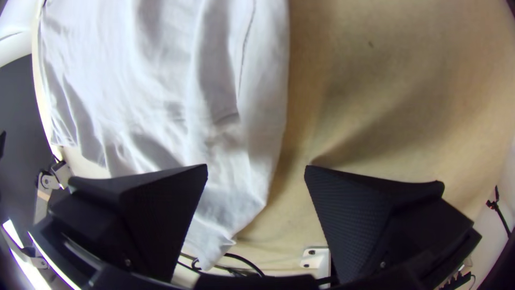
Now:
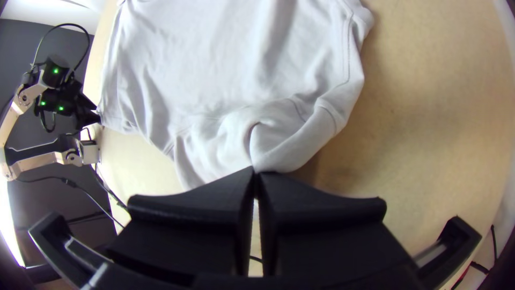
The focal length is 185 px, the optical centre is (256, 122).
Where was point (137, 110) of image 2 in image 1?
[68, 124]
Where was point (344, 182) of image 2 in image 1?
[308, 169]
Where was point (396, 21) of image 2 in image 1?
out of view
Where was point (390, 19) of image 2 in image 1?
out of view
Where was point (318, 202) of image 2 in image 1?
on the gripper
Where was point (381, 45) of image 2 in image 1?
out of view
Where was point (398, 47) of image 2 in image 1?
out of view
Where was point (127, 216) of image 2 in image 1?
hidden
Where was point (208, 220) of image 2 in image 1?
on the gripper
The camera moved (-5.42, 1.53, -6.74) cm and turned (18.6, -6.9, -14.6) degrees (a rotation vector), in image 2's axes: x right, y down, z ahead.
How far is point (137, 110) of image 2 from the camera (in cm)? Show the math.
Same point in image 1: (68, 124)
Lens distortion: too large to triangulate
Estimated depth ≈ 27.0 cm
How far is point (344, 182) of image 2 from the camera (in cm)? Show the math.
Same point in image 1: (308, 169)
Lens distortion: too large to triangulate
Estimated depth ≈ 16.3 cm
